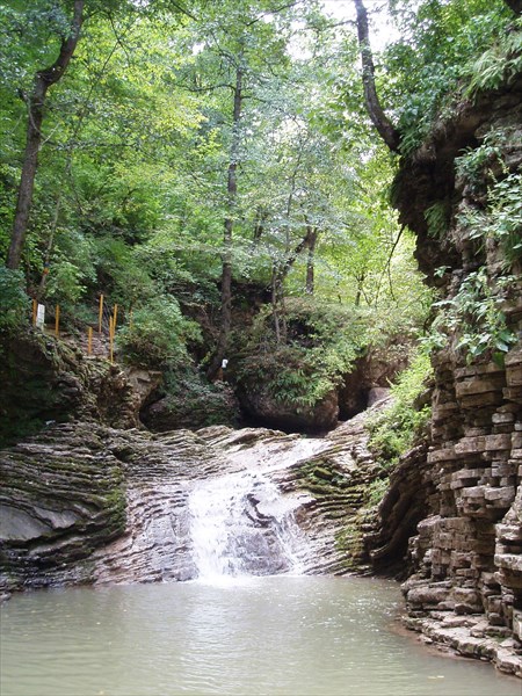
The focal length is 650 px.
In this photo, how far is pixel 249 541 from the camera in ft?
46.8

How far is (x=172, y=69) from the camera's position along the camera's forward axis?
1020 inches

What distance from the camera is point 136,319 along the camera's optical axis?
848 inches

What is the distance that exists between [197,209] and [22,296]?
12326 millimetres

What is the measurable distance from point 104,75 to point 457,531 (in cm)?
1551

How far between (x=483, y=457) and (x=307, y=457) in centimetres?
960

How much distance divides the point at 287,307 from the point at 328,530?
1329cm

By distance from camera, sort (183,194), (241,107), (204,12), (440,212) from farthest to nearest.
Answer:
1. (241,107)
2. (183,194)
3. (204,12)
4. (440,212)

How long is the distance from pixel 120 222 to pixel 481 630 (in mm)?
21907

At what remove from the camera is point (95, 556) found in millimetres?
12695

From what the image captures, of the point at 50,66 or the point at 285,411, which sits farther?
the point at 285,411

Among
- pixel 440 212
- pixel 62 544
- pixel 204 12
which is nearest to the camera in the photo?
pixel 440 212

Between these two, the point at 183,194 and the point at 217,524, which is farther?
the point at 183,194

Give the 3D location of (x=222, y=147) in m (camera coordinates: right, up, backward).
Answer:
(-1.66, 8.55, -27.62)

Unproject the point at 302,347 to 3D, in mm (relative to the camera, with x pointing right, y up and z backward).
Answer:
(1637, 23, -25703)

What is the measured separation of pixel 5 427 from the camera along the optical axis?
1438 centimetres

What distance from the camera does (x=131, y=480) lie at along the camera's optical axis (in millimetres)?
15336

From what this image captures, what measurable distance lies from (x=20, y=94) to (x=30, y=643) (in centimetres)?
1198

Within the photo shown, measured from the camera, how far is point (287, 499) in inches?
616

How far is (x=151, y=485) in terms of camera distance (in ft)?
50.8

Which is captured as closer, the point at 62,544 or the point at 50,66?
the point at 62,544

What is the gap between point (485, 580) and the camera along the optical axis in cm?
698

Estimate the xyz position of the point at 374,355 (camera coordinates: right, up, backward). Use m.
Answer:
(4.45, -0.30, -25.42)
